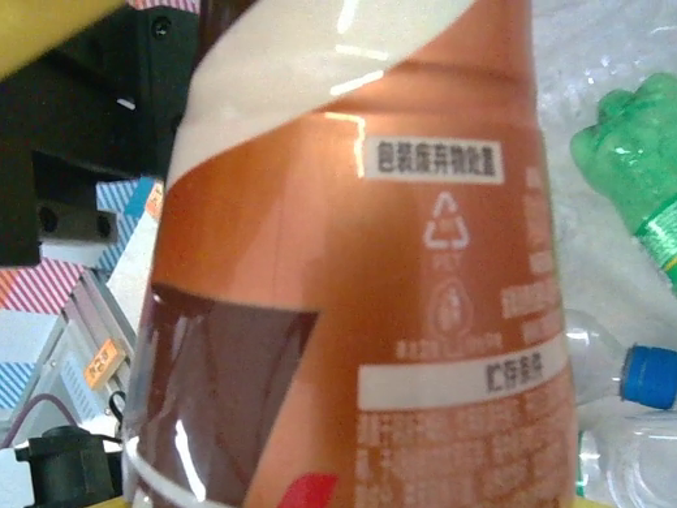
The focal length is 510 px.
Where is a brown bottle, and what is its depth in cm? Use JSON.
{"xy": [352, 429], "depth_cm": 4.8}
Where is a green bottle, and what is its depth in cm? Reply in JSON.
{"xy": [655, 155], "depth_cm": 24.5}
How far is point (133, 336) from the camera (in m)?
0.590
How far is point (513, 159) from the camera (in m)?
0.056
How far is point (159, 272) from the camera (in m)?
0.060
